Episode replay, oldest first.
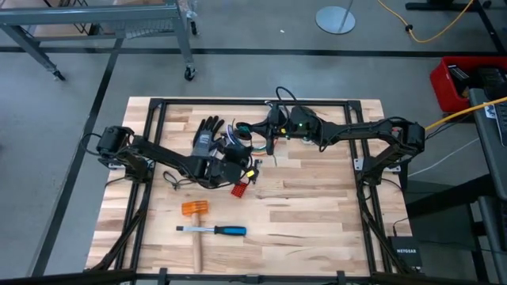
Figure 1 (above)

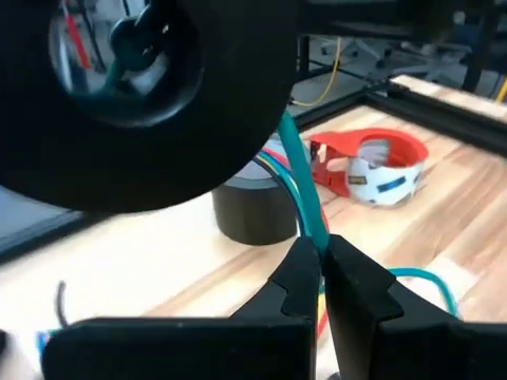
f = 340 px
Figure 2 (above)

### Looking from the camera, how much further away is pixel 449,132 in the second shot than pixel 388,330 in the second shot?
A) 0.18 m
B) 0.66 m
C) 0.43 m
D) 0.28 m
C

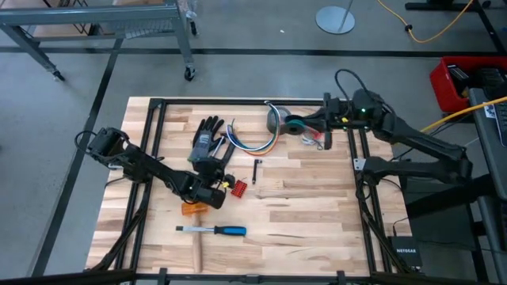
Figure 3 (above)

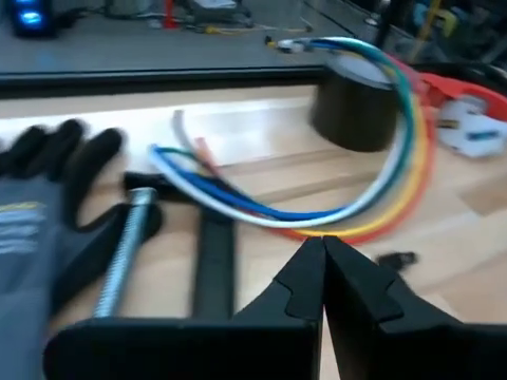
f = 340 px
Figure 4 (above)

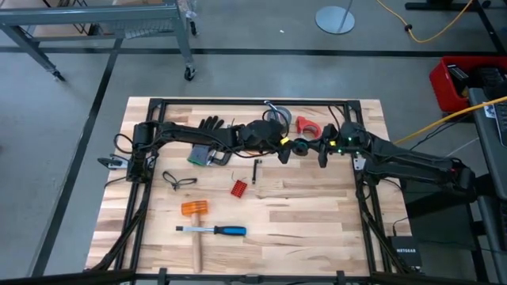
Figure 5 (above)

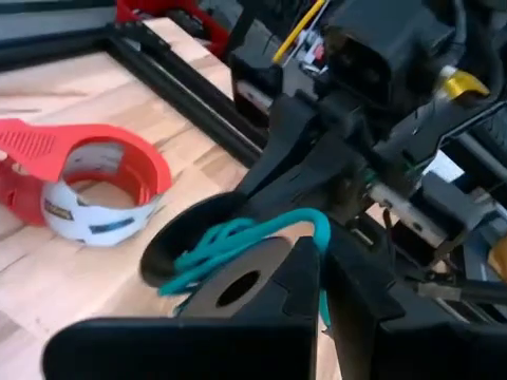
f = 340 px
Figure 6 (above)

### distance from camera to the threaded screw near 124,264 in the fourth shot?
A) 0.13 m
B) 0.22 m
B

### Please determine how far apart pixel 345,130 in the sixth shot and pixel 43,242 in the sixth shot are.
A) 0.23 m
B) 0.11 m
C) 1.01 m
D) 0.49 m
A

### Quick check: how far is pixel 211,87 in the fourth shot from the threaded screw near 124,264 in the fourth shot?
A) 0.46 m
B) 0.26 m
B

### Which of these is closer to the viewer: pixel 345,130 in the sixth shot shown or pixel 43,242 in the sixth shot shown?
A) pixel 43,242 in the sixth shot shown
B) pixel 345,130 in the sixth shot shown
B

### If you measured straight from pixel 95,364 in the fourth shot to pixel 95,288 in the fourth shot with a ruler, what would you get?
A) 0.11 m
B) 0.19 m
B

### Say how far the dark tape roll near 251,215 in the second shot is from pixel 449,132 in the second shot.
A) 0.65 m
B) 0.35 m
B

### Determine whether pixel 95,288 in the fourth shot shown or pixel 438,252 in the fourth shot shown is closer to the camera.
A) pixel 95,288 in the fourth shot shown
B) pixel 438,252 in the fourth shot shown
A

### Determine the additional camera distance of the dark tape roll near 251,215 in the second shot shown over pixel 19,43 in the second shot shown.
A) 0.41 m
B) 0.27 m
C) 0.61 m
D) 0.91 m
B

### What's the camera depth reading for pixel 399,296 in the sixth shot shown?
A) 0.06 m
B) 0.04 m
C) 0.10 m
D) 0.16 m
A

